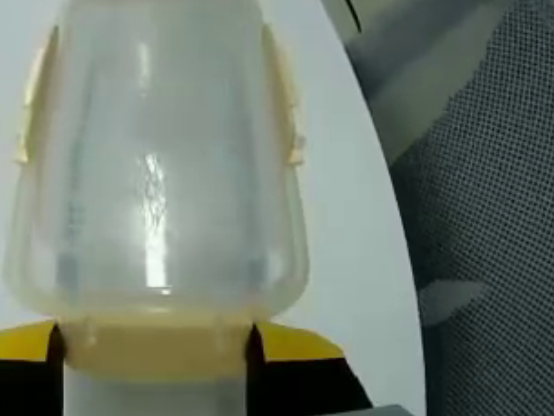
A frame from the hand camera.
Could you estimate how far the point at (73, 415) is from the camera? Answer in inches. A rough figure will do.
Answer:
~6 in
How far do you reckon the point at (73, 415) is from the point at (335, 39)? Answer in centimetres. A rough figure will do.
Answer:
~33 cm
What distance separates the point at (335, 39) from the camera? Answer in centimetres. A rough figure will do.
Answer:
~30 cm
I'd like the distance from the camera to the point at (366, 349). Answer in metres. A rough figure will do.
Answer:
~0.22 m
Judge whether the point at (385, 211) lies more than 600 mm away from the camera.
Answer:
no
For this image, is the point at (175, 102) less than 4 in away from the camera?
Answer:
no
